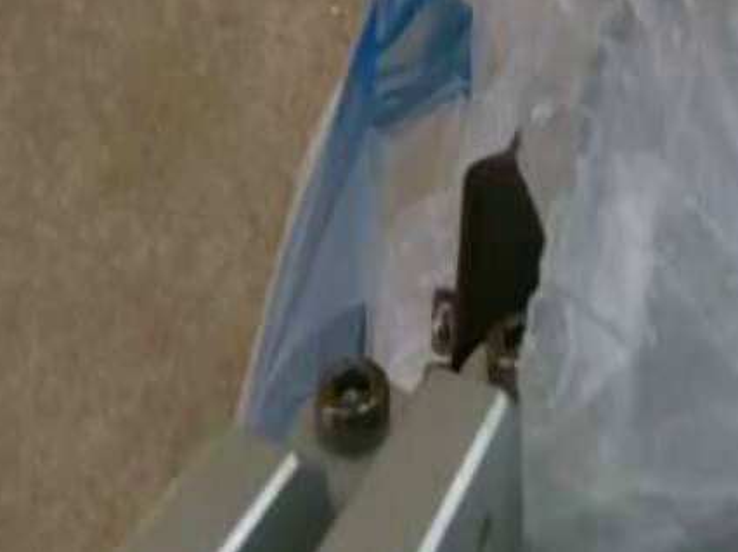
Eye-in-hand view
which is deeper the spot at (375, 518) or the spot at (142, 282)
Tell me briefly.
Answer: The spot at (142, 282) lies farther out.
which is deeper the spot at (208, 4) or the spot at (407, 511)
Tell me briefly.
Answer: The spot at (208, 4) lies farther out.
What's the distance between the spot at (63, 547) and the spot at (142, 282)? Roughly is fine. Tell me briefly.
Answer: ~105 mm
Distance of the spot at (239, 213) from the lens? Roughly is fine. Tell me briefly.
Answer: It's about 492 mm away.
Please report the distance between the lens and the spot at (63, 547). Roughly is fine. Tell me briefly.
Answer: Depth: 443 mm.
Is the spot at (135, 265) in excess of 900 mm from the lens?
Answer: no
